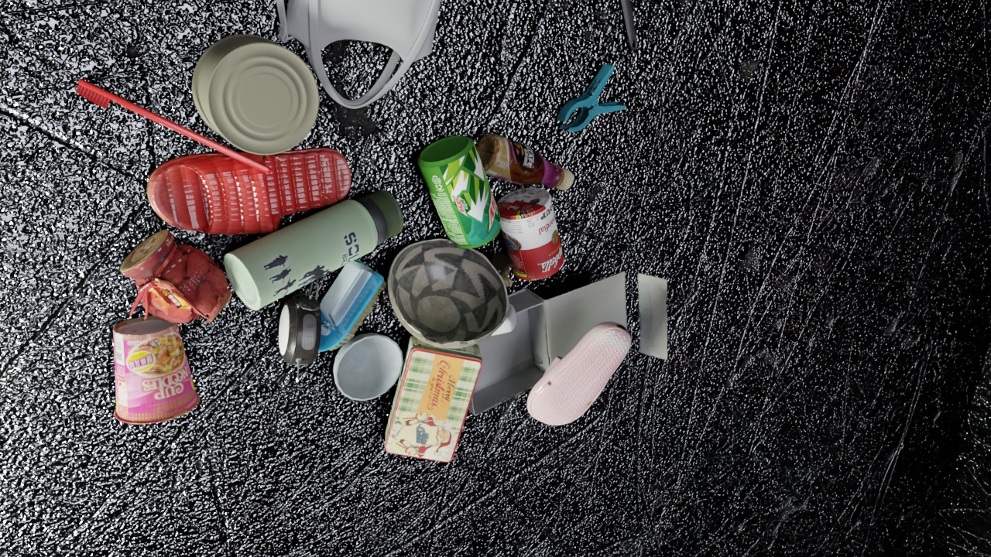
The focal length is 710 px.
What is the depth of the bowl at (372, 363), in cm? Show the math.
Opposite edges: (333, 367), (402, 367)
Actual size across the line of sight ≈ 10.3 cm
Size in the image = 402 - 333 = 69 px
Distance = focal length · actual size / size in the image = 710 · 10.3 / 69 = 106.0 cm
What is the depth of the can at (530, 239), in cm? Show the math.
Opposite edges: (522, 188), (541, 279)
Actual size across the line of sight ≈ 14.4 cm
Size in the image = √((541 - 522)² + (279 - 188)²) = 93 px
Distance = focal length · actual size / size in the image = 710 · 14.4 / 93 = 109.9 cm
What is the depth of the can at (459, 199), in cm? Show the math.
Opposite edges: (440, 139), (479, 246)
Actual size across the line of sight ≈ 16.2 cm
Size in the image = √((479 - 440)² + (246 - 139)²) = 114 px
Distance = focal length · actual size / size in the image = 710 · 16.2 / 114 = 100.9 cm
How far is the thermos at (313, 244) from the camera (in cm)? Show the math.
Opposite edges: (232, 286), (398, 203)
Actual size across the line of sight ≈ 23.7 cm
Size in the image = √((398 - 232)² + (286 - 203)²) = 186 px
Distance = focal length · actual size / size in the image = 710 · 23.7 / 186 = 90.5 cm
